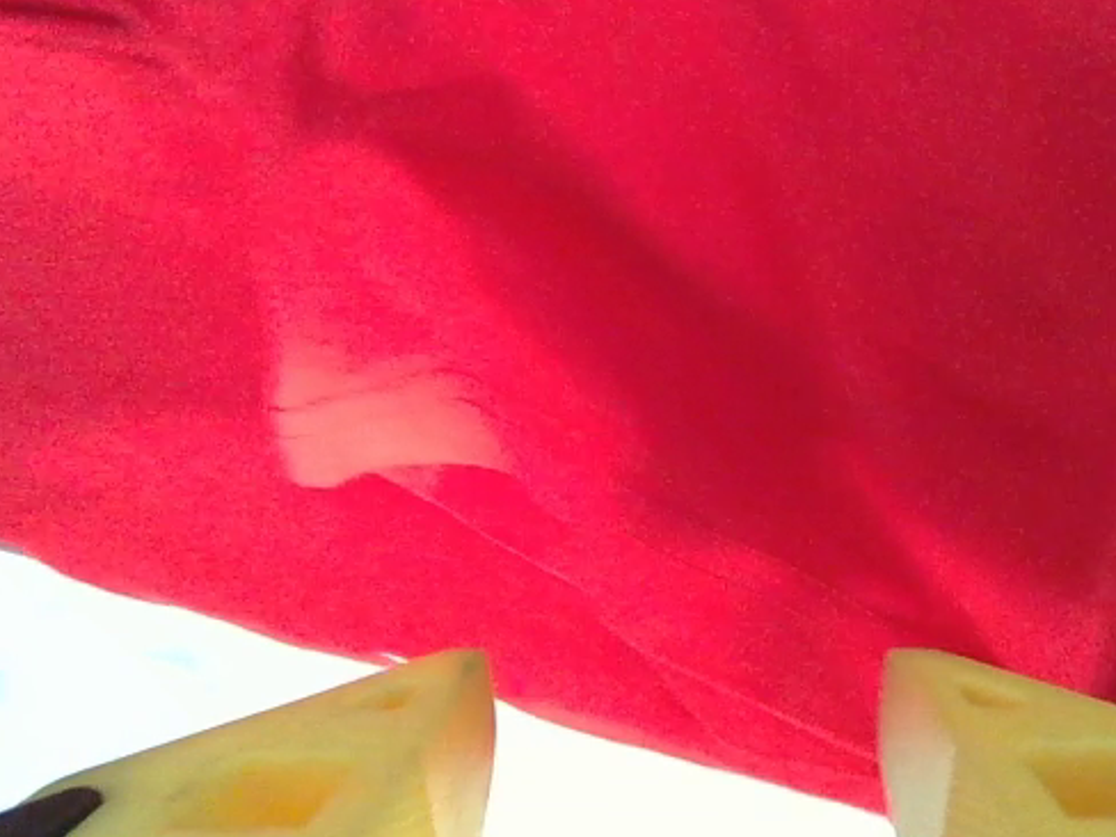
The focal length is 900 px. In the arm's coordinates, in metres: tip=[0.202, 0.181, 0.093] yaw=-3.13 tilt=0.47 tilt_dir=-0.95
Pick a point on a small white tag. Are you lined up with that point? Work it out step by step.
Small white tag: at (373, 419)
Spot straight below the gripper: (795, 523)
Offset right in the image: about -0.081 m
Offset up in the image: about 0.017 m
Image right, in the arm's axes = (cos(yaw), sin(yaw)) = (cos(-3.13), sin(-3.13)) = (-1.000, -0.012)
Image up, in the arm's axes = (-sin(yaw), cos(yaw)) = (0.012, -1.000)
Move = offset right * image right + offset up * image up = -0.081 * (-1.000, -0.012) + 0.017 * (0.012, -1.000) = (0.081, -0.016) m
New position = tip + move = (0.202, 0.181) + (0.081, -0.016) = (0.283, 0.165) m
Length of the move = sqrt(0.081^2 + (-0.016)^2) = 0.083 m
Lined up (within 0.02 m)? 0.083 >= 0.02, so no
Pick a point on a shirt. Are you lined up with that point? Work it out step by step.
Shirt: at (751, 140)
Spot straight below the gripper: (795, 523)
Offset right in the image: about -0.008 m
Offset up in the image: about 0.069 m
Image right, in the arm's axes = (cos(yaw), sin(yaw)) = (cos(-3.13), sin(-3.13)) = (-1.000, -0.012)
Image up, in the arm's axes = (-sin(yaw), cos(yaw)) = (0.012, -1.000)
Move = offset right * image right + offset up * image up = -0.008 * (-1.000, -0.012) + 0.069 * (0.012, -1.000) = (0.009, -0.069) m
New position = tip + move = (0.202, 0.181) + (0.009, -0.069) = (0.211, 0.112) m
Length of the move = sqrt(0.009^2 + (-0.069)^2) = 0.070 m
Lined up (within 0.02 m)? 0.070 >= 0.02, so no
